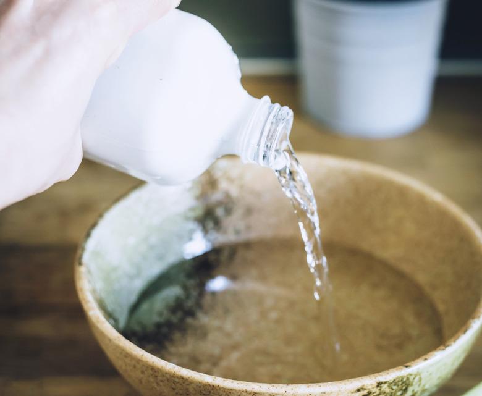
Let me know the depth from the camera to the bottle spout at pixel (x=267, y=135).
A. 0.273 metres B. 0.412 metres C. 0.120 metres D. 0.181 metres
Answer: B.
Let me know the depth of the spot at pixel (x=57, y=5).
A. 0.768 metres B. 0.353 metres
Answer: B.
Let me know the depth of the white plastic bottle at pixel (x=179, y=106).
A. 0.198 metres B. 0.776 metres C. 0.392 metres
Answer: C.
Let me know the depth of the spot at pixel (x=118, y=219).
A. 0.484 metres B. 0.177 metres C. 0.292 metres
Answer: A.
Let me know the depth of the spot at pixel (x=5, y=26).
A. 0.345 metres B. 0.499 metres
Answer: A.
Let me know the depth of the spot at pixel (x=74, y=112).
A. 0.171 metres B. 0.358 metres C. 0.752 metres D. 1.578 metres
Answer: B.
